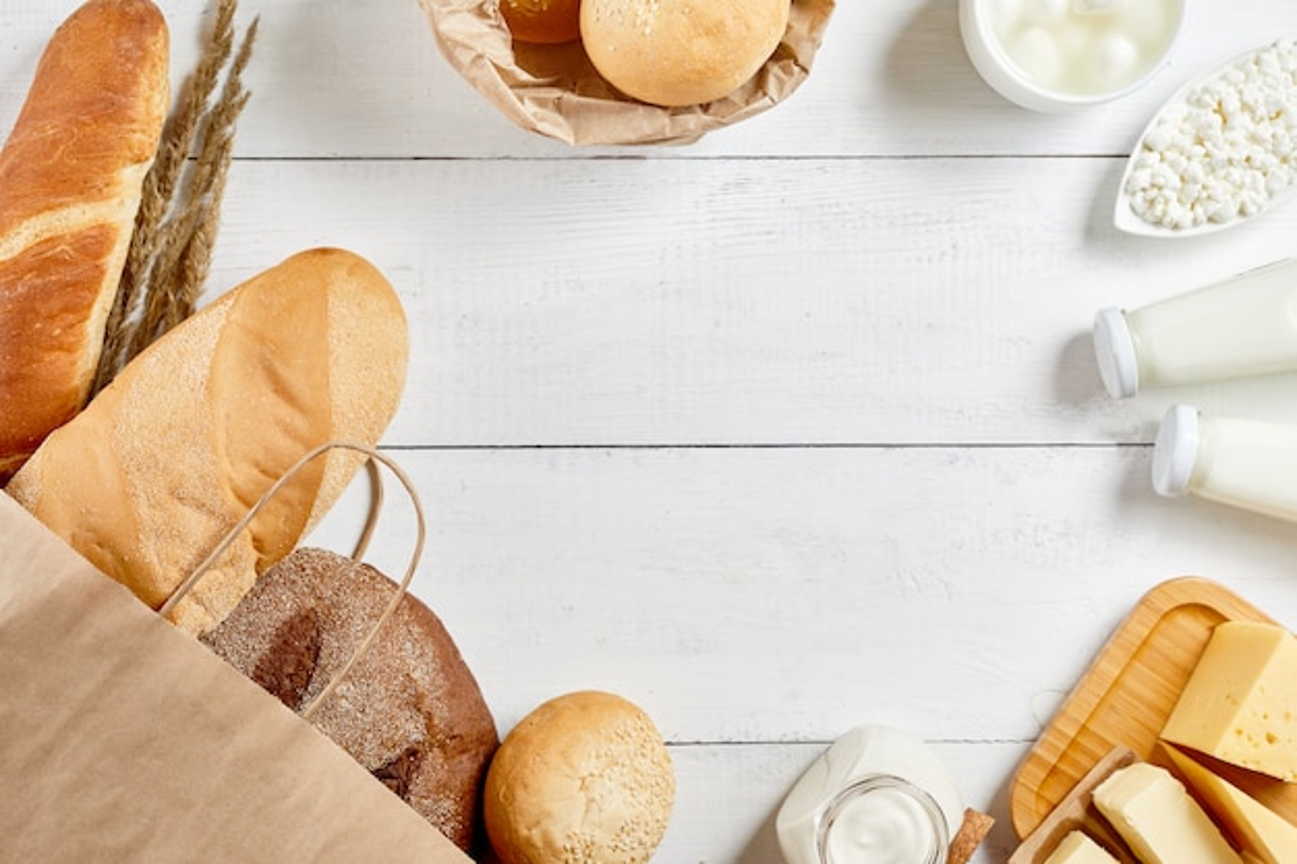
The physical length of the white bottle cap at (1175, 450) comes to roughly 45mm.
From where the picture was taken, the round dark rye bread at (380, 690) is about 957mm away.
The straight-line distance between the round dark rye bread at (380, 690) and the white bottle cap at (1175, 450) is 400mm.
